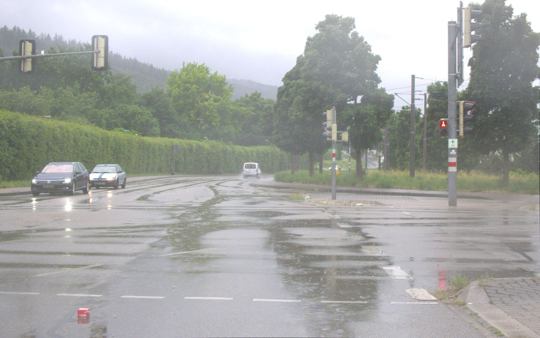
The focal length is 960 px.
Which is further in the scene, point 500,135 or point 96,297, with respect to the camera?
point 500,135

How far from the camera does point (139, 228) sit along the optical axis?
2033 cm

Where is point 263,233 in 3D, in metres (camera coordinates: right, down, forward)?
(-0.08, 1.34, 19.29)

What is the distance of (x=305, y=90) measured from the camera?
53.3 meters

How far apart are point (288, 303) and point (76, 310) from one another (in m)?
2.16

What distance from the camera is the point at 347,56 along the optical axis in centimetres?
5257

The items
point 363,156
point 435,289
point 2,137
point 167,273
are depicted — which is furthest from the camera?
point 363,156

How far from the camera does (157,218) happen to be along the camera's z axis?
23370 mm

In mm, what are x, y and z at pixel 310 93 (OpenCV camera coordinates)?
(2318, -3950, 52858)

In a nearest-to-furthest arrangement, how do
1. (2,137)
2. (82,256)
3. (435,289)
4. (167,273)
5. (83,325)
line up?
(83,325)
(435,289)
(167,273)
(82,256)
(2,137)

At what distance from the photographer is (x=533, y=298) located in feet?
32.9

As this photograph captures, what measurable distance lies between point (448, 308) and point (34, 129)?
1890 inches

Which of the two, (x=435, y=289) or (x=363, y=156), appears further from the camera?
(x=363, y=156)

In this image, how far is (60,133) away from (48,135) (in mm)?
3527

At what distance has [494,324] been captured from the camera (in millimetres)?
8786

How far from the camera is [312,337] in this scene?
816 cm

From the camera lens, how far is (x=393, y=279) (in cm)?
1210

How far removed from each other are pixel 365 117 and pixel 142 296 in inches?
1791

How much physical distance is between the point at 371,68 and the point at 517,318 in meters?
44.2

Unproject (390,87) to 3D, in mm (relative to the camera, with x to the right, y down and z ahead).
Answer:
(7009, -4452, 55332)

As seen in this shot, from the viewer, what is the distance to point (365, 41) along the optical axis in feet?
175

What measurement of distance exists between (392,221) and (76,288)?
12.7m

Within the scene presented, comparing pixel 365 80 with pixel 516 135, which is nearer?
pixel 516 135
